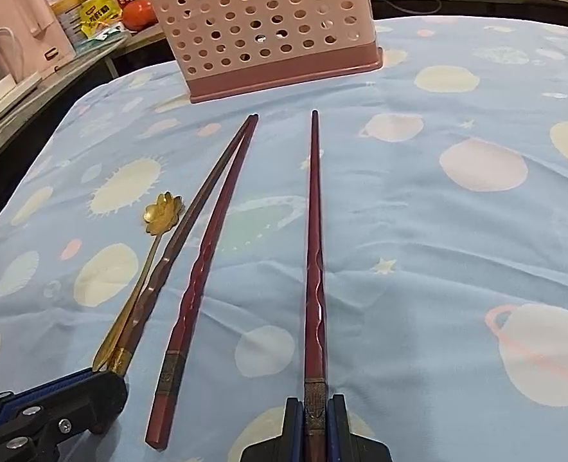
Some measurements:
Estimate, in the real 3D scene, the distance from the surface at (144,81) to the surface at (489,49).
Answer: Approximately 42.5 cm
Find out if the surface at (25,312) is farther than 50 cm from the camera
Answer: No
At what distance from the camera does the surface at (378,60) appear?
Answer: Approximately 32.2 cm
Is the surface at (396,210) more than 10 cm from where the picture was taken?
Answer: Yes
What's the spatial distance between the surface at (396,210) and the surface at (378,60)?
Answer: Approximately 20.2 cm
